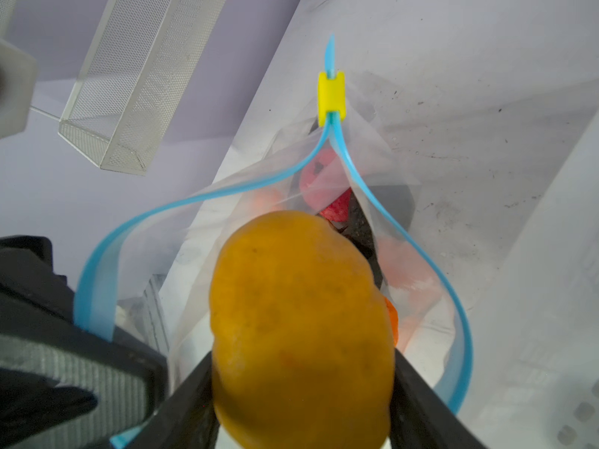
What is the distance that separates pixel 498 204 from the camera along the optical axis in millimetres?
193

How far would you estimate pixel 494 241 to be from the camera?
18.9cm

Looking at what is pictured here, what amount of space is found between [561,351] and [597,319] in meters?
0.026

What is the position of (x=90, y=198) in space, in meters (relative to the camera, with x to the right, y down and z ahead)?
(-0.377, -0.044, 0.454)

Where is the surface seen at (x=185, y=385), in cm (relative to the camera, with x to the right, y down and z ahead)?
(-3.3, 4.4, 7.5)

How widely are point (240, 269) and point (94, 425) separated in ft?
0.196

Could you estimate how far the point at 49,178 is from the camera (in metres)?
0.410

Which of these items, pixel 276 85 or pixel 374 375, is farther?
pixel 276 85

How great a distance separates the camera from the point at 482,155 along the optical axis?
8.16 inches

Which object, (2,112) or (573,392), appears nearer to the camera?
(2,112)

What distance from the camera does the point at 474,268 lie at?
0.635ft

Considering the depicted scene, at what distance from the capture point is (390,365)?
0.075m

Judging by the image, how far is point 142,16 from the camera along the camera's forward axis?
35.8 centimetres

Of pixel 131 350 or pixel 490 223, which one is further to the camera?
pixel 490 223

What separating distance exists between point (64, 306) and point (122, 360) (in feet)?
0.099

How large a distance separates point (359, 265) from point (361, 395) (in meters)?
0.033

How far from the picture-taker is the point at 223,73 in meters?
0.479

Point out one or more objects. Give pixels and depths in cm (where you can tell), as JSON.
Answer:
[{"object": "yellow-orange fruit", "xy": [303, 323], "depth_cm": 7.0}, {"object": "yellow slider", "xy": [330, 95]}]
